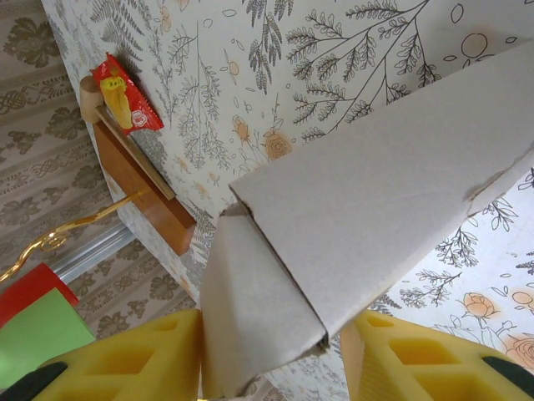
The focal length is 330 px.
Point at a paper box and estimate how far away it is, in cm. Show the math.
Pixel: (397, 180)
Endpoints: (326, 137), (406, 271)
Span in the image = √((406 - 326)² + (271 - 137)²) = 156 px
Real span ≈ 3.6 cm
Depth = focal length × real span / span in the image = 330 × 3.6 / 156 = 7.6 cm
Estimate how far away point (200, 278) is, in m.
0.57
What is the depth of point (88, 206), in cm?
71.8
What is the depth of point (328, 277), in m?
0.06
